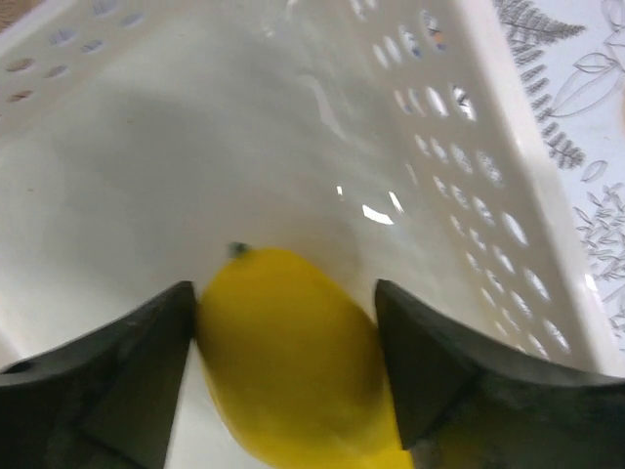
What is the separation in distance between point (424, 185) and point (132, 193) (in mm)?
111

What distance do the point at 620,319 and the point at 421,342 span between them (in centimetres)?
13.1

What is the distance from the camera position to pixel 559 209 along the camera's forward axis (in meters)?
0.08

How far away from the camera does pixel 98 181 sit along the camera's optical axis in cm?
15.8

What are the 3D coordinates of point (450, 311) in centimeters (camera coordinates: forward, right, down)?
(17.5, 5.6, 3.1)

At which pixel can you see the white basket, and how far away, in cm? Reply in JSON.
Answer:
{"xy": [475, 147], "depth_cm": 9.7}

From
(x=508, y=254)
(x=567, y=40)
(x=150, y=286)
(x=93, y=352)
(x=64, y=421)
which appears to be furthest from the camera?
(x=150, y=286)

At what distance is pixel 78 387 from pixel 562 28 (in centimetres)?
17.4

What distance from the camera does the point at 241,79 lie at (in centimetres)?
14.8

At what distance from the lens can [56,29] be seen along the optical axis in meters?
0.10

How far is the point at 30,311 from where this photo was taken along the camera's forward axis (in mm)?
177

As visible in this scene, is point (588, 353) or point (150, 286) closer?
point (588, 353)

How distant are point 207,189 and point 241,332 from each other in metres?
0.06

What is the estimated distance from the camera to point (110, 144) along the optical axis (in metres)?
0.15

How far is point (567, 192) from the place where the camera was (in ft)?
0.54

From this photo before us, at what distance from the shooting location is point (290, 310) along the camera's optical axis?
0.13 meters

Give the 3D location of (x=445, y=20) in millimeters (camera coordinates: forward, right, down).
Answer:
(76, 23, -38)

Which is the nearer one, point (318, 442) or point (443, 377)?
point (443, 377)
